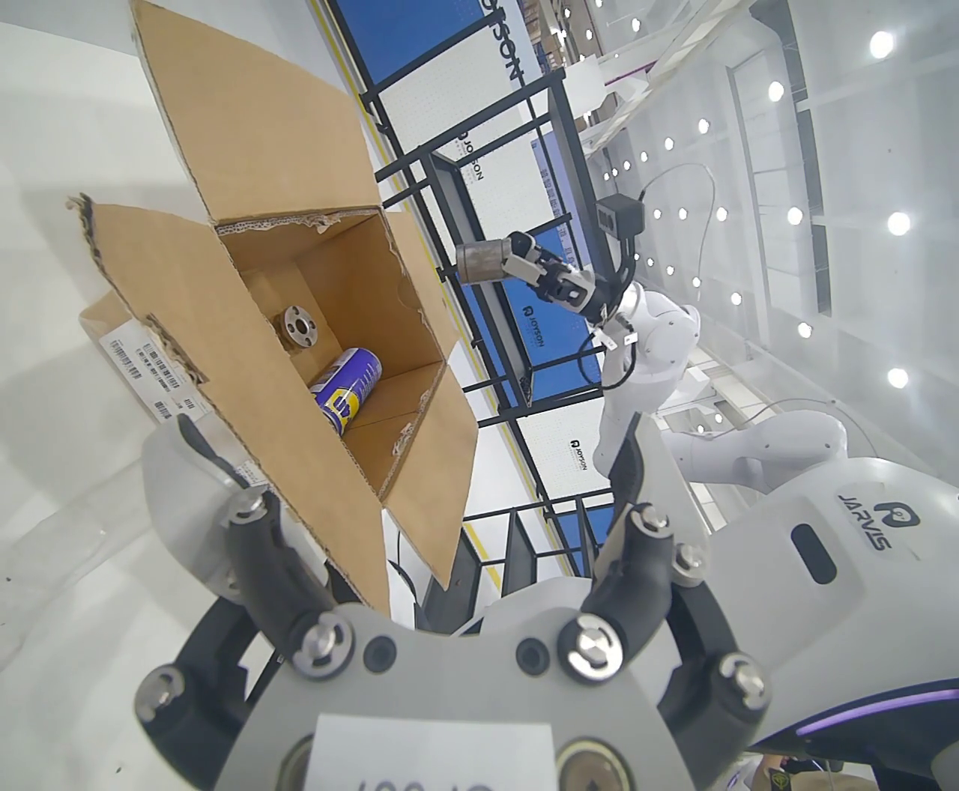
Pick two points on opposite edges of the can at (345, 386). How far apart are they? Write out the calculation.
Physical size ~ 6.0 cm
Edges: (324, 372), (365, 400)
Size in pixels = sqrt((365 - 324)**2 + (400 - 372)**2) = 50 px
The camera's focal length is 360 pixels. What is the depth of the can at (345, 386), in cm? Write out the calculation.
Distance = focal length * physical size / size in pixels = 360 * 6.0 / 50 = 43.2 cm
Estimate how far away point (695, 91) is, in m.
3.936
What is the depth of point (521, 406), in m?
1.142
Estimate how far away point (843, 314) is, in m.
3.467
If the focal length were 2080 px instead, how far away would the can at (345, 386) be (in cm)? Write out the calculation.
Distance = focal length * physical size / size in pixels = 2080 * 6.0 / 50 = 249.6 cm
